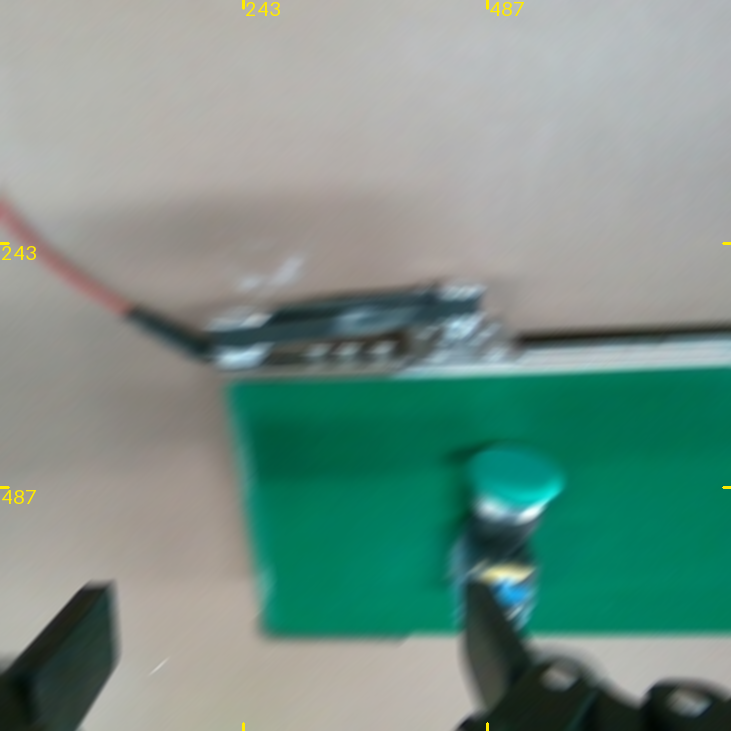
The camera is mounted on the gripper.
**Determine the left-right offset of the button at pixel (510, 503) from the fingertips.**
Right: 89 millimetres.

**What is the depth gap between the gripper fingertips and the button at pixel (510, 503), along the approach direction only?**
90 millimetres.

